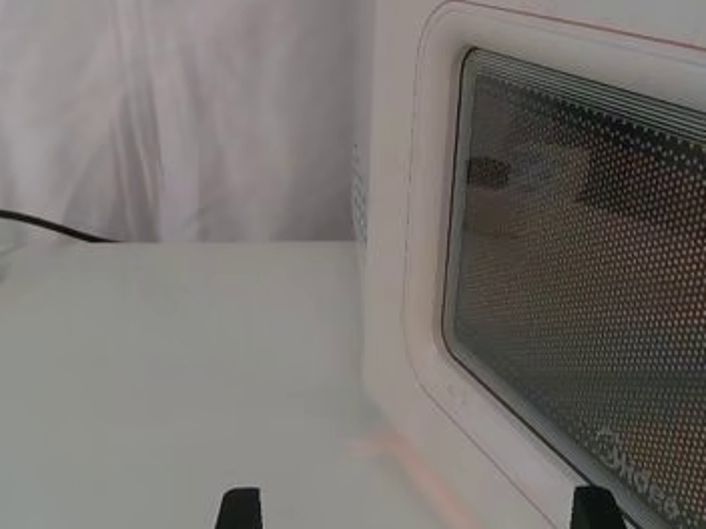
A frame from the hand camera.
What is the distance between the camera and pixel column 163, row 11? Report lengths in mm. Leave out the unit. Answer: 623
I wonder if pixel column 9, row 493 is further away from the camera than pixel column 622, row 445. True or false? Answer: True
How far away does pixel column 474, row 53 sit from the point where this was shot? Report lengths in mm. Leave out the unit. Answer: 282
Which one is deeper in the image, pixel column 241, row 309 or pixel column 317, row 251? Answer: pixel column 317, row 251
How far away does pixel column 486, row 335 sit from the point where this was shot? Report lengths in mm. Leave out the unit. Answer: 307
